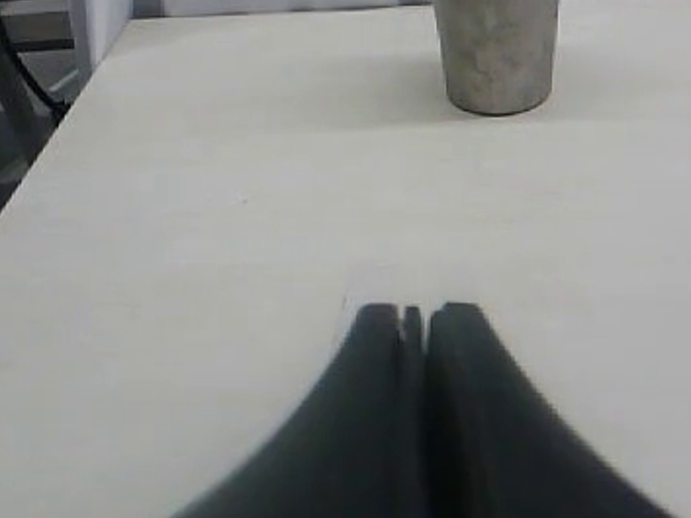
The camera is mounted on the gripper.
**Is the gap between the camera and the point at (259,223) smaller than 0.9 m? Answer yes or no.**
yes

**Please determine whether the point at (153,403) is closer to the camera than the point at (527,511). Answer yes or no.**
no

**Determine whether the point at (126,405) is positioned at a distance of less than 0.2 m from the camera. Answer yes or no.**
no

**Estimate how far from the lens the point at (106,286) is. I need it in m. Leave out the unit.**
0.466

